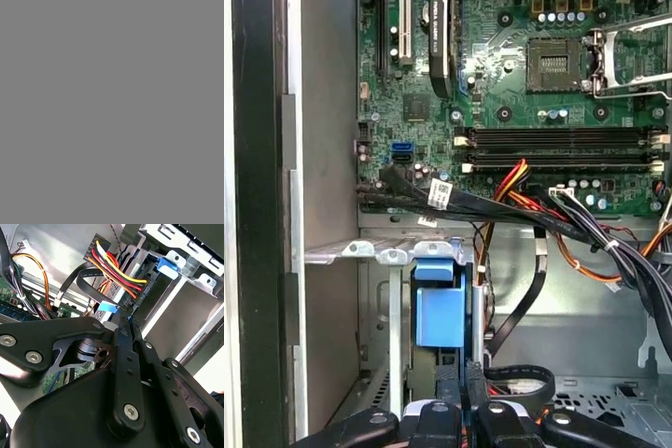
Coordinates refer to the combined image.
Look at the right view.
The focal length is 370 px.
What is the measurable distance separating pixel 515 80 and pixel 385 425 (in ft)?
0.885

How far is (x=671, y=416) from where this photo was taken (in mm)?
277

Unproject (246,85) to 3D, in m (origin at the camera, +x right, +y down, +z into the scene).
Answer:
(-0.083, -0.057, 0.148)

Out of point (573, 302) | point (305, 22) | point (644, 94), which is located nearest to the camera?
point (305, 22)

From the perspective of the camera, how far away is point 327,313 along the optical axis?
0.802 ft

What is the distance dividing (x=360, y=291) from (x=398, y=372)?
16.0 centimetres

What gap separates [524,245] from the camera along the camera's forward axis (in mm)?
317

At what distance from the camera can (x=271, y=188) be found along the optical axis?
15.0cm

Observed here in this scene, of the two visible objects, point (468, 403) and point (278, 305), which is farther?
point (278, 305)

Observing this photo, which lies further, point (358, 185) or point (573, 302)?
point (573, 302)

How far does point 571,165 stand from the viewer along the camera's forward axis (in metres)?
0.279

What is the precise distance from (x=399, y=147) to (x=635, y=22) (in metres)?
0.201

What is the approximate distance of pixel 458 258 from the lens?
0.168m

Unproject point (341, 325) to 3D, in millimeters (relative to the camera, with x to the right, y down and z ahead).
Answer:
(-79, 76, 274)

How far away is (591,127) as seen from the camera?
29.0 cm

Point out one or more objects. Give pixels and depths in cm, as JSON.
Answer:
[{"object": "green motherboard", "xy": [512, 84], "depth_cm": 29.7}]

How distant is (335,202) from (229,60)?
122 mm

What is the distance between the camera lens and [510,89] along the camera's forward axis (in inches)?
11.70
